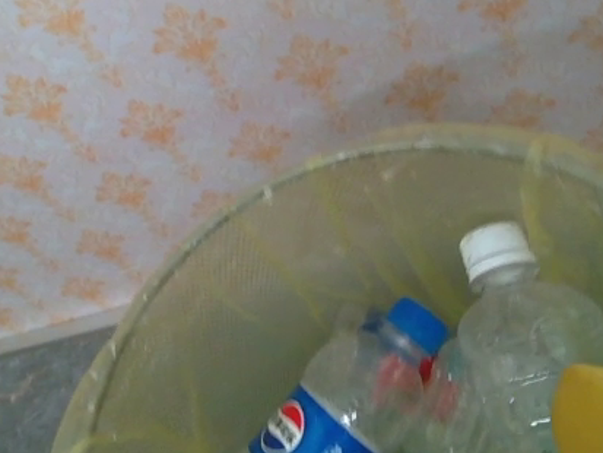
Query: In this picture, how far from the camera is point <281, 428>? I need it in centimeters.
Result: 28.8 centimeters.
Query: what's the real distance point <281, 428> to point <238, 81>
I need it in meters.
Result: 0.262 meters.
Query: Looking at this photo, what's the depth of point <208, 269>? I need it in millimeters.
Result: 298 millimeters.
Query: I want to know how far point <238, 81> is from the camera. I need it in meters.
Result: 0.438 meters.
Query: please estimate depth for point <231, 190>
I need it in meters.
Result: 0.542 meters.
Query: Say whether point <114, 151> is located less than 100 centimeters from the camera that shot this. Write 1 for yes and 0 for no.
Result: 1
